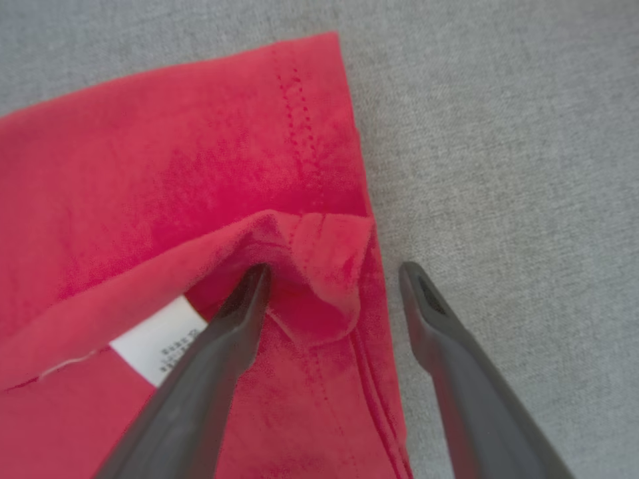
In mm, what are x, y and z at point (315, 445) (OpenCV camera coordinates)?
(-1, 61, 97)

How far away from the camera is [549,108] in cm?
9.2

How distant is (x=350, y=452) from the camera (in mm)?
96

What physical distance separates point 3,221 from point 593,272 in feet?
0.579

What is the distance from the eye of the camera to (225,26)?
0.317ft

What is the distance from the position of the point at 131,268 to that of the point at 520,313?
0.115 metres

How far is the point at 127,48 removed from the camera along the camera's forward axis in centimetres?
9.8

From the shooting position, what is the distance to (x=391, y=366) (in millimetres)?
95

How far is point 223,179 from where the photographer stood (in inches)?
3.70

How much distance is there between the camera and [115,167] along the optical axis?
0.096 m

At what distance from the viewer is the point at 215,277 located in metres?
0.095

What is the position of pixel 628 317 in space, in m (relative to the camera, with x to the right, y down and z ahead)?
(0.096, 0.025, 0.093)

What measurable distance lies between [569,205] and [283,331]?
0.305 feet

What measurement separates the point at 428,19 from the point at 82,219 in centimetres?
11.7

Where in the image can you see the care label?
(158, 339)
